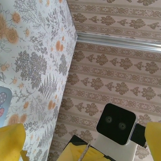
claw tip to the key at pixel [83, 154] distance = 27 mm
